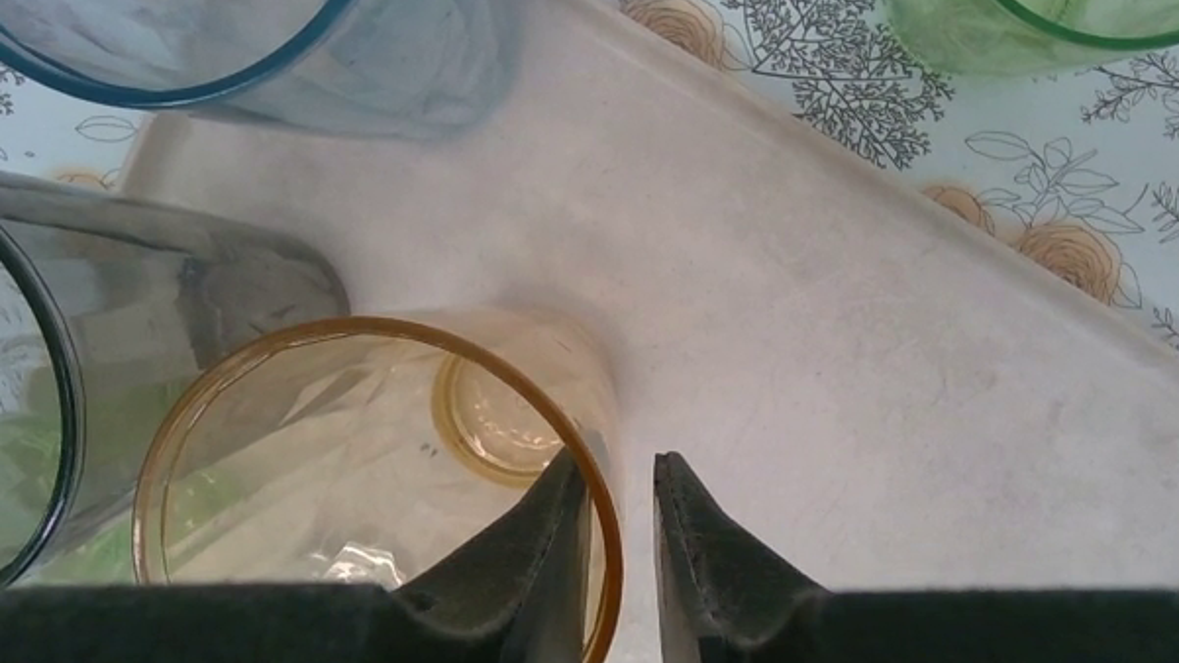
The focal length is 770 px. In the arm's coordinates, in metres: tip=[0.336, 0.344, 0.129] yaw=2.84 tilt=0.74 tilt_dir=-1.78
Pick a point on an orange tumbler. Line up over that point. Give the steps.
Orange tumbler: pixel (375, 469)
Where the gripper would land: (655, 379)
Gap right in the image ~ -0.064 m
Gap up in the image ~ -0.012 m
Image right, in the arm's axes = (cos(yaw), sin(yaw)) = (cos(2.84), sin(2.84)) = (-0.955, 0.297)
Image up, in the arm's axes = (-sin(yaw), cos(yaw)) = (-0.297, -0.955)
Move = gap right * image right + gap up * image up = -0.064 * (-0.955, 0.297) + (-0.012) * (-0.297, -0.955) = (0.065, -0.008) m
New position = tip + move = (0.336, 0.344) + (0.065, -0.008) = (0.401, 0.336) m
Distance to move = sqrt(0.065**2 + (-0.008)**2) = 0.065 m
Lined up before moving (within 0.02 m)? 0.065 >= 0.02, so no
